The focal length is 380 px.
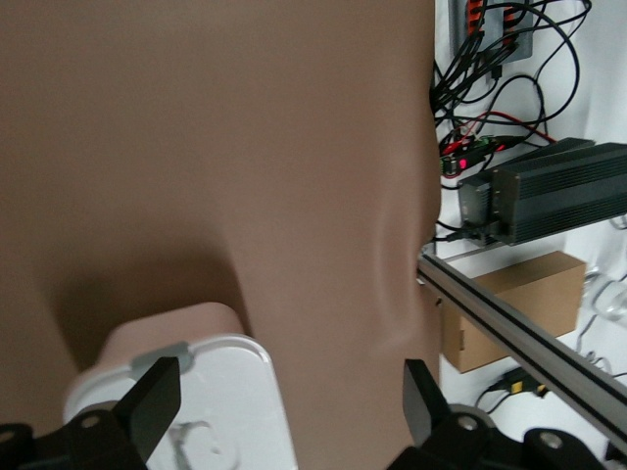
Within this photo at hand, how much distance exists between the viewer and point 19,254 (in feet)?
1.569

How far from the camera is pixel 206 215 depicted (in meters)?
0.537

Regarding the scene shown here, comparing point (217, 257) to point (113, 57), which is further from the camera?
point (217, 257)

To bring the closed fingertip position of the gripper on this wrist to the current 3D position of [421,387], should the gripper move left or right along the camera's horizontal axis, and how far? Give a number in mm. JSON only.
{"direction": "right", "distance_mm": 45}

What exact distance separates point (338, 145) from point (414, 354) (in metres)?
0.459

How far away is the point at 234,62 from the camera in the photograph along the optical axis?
47.7 centimetres

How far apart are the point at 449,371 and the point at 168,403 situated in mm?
802

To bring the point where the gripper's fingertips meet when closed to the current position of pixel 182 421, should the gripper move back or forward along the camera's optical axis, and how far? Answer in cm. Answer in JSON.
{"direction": "forward", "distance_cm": 31.5}

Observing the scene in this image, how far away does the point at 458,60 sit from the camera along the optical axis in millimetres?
571

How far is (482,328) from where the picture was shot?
1.752ft

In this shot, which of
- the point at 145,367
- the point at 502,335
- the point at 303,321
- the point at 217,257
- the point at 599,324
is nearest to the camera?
the point at 145,367

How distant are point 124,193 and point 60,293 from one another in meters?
0.166

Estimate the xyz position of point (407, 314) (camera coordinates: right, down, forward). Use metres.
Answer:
(0.169, 0.141, 0.708)

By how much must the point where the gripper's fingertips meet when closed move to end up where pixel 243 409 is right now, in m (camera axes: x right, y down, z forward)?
(-0.086, 0.162, 0.334)

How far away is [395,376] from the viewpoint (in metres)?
0.768

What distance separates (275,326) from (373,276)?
18.7 centimetres

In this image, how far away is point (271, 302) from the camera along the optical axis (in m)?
0.618

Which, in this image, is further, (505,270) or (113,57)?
(505,270)

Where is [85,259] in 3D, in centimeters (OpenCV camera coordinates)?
(-31.0, 2.8, 50.7)

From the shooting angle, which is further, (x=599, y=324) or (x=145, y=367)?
(x=599, y=324)

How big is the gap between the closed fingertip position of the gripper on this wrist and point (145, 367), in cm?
33.9

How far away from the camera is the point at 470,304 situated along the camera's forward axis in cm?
55.2

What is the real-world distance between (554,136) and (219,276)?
65.6 cm

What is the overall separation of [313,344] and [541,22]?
2.152ft

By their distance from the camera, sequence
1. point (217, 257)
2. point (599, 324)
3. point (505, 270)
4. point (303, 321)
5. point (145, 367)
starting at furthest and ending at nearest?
point (599, 324) > point (505, 270) > point (303, 321) > point (217, 257) > point (145, 367)

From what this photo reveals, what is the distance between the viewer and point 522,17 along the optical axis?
0.569 m

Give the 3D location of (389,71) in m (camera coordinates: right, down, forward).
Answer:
(0.106, -0.243, 0.549)
